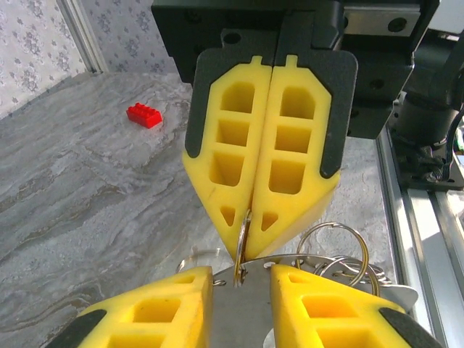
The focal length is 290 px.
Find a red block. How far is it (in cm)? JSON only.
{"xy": [141, 114], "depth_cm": 50.6}
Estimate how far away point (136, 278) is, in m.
0.29
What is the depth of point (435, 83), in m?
0.31
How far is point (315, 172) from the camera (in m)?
0.09
